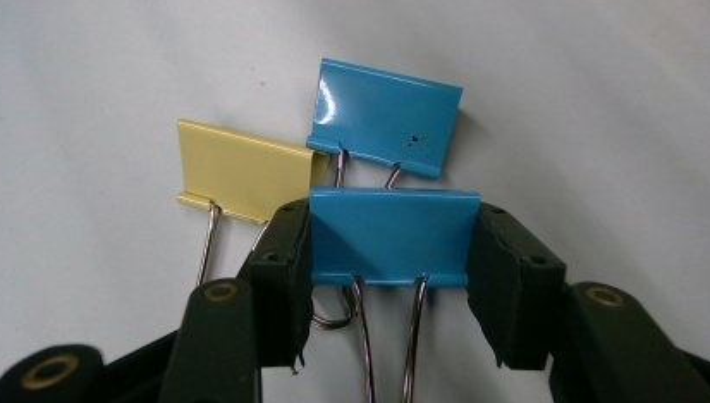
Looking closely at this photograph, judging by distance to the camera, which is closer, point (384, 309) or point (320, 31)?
point (384, 309)

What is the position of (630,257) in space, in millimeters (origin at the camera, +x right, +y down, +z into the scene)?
(78, 16, 106)

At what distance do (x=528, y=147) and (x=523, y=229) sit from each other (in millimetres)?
53

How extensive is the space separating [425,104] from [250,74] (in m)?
0.066

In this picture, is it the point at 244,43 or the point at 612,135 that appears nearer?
the point at 612,135

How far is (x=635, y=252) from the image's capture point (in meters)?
0.107

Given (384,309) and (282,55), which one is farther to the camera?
(282,55)

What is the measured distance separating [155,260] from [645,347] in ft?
0.406

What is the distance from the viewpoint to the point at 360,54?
131 mm

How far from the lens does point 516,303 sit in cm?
6.5

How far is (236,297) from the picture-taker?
61 mm

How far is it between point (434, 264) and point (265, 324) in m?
0.039

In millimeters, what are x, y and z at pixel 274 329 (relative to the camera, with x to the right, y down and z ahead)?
(-14, 23, 67)

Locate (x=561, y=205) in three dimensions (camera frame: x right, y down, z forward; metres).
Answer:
(0.062, 0.001, 0.112)

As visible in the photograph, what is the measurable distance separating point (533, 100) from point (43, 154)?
17.1cm

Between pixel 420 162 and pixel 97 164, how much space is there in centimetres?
11.2

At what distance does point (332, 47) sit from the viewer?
0.436 ft

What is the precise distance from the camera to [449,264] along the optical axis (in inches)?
3.33

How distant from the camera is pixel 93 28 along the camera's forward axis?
0.145 m

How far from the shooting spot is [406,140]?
10.9cm

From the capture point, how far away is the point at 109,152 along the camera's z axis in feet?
0.428
